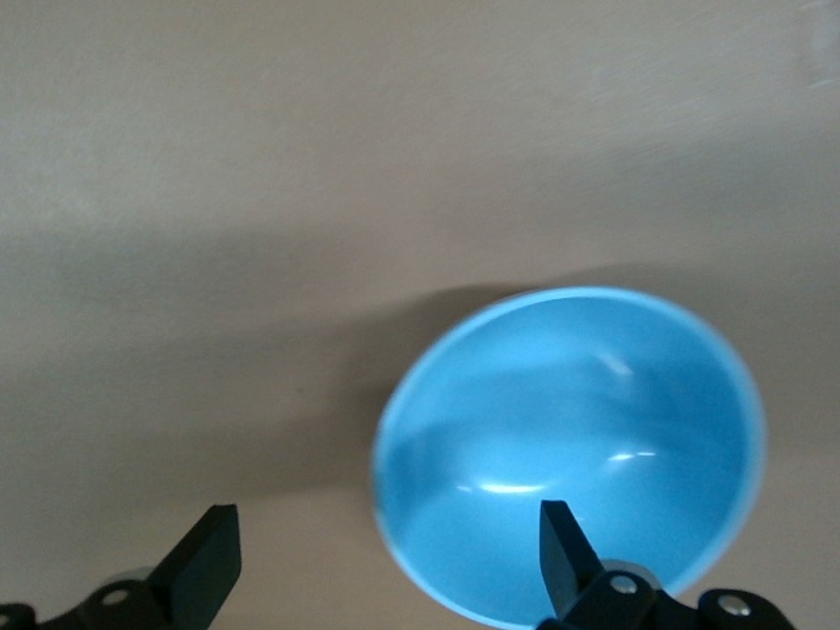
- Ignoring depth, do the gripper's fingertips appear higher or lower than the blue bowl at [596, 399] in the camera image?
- lower
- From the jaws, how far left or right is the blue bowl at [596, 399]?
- right by 0.083 metres
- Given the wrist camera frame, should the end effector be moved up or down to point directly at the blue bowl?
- up
